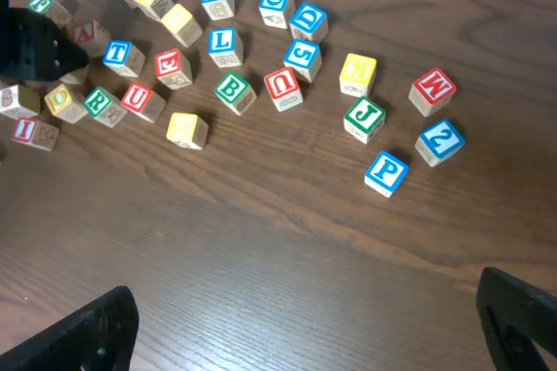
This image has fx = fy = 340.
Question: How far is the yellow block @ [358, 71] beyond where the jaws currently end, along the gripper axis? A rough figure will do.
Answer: 0.28 m

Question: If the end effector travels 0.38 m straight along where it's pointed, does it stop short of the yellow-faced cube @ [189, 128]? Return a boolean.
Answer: False

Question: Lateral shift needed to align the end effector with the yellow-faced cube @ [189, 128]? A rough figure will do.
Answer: Left: 0.12 m

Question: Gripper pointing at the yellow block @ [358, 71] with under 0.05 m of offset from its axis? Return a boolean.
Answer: False

